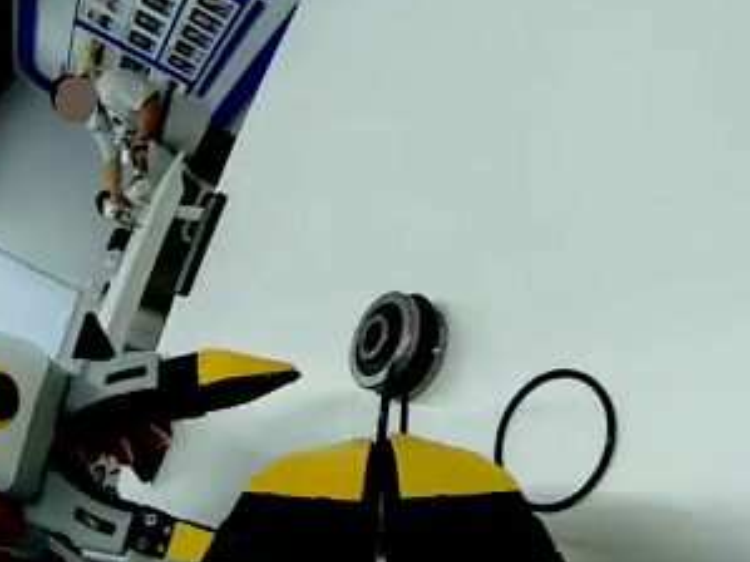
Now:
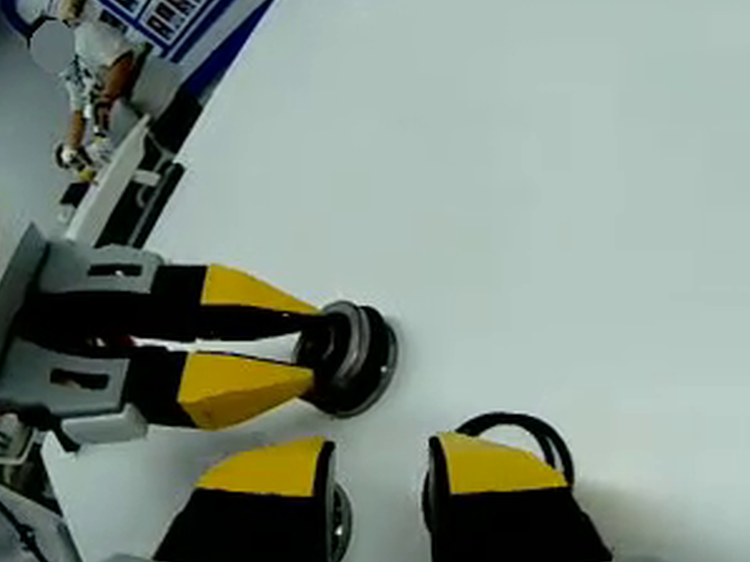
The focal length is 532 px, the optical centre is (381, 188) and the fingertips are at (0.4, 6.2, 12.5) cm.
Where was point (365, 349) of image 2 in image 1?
[417, 334]
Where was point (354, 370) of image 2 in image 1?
[408, 354]
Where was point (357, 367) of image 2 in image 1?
[410, 351]
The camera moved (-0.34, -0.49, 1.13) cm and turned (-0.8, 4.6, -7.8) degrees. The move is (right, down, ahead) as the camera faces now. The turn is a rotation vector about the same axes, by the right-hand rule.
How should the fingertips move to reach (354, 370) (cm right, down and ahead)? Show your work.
In image 1: (408, 354)
Lens distortion: small
Without the rotation = (408, 354) rotated by (0.8, -4.6, 7.8) degrees = (343, 345)
Shift in y = 345 - 370 = -25 px
Pixels from centre = 345 - 188 = 157 px
Depth = (focal length * move down - pixels from centre * move ahead) / shift = (532 * (-0.49) - 157 * 1.13) / (-25) = (-260.68 - 177.41) / (-25) = -438.09 / (-25) = 17.5 cm
Right of the camera: about -0.9 cm
Down from the camera: about 6.2 cm
Offset = (right, down, depth) - fingertips = (-0.9, 6.2, 17.5) - (0.4, 6.2, 12.5) = (-1.3, 0.0, 5.0) cm
Would the fingertips close on that exact spot? no
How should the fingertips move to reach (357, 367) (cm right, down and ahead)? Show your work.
In image 1: (410, 351)
Lens distortion: small
Without the rotation = (410, 351) rotated by (0.8, -4.6, 7.8) degrees = (346, 343)
Shift in y = 343 - 367 = -24 px
Pixels from centre = 343 - 188 = 155 px
Depth = (focal length * move down - pixels from centre * move ahead) / shift = (532 * (-0.49) - 155 * 1.13) / (-24) = (-260.68 - 175.15) / (-24) = -435.83 / (-24) = 18.2 cm
Right of the camera: about -0.9 cm
Down from the camera: about 6.4 cm
Offset = (right, down, depth) - fingertips = (-0.9, 6.4, 18.2) - (0.4, 6.2, 12.5) = (-1.3, 0.2, 5.7) cm
Would the fingertips close on that exact spot? no
